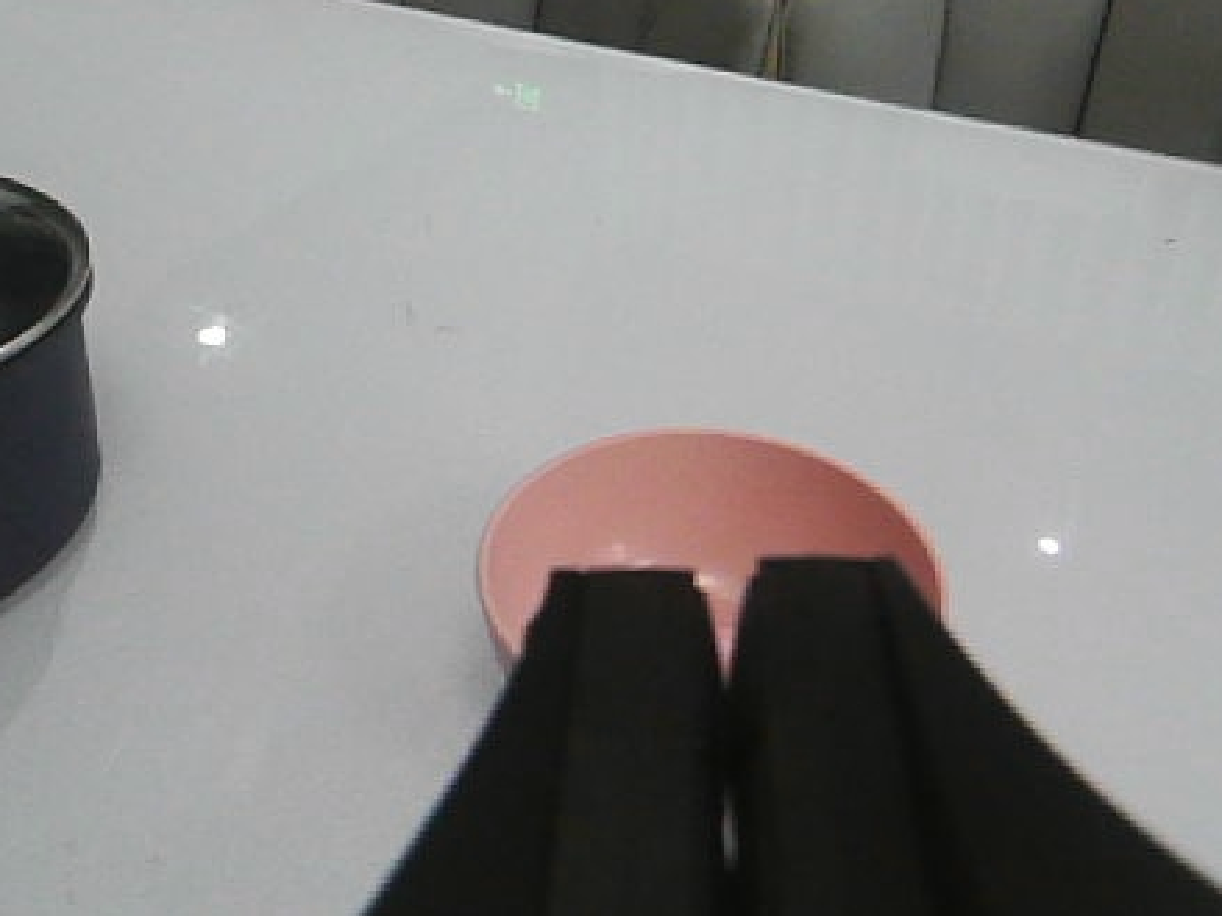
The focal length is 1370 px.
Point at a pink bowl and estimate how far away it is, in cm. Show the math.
Location: (711, 505)
Endpoints: (482, 542), (928, 542)
Span in pixels = 928 − 482 = 446 px
Real span ≈ 13.3 cm
Distance from the camera = focal length × real span ÷ span in pixels = 1370 × 13.3 ÷ 446 = 40.9 cm
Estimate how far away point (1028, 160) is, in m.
0.837
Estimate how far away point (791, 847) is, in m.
0.081
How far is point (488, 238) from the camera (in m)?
0.691
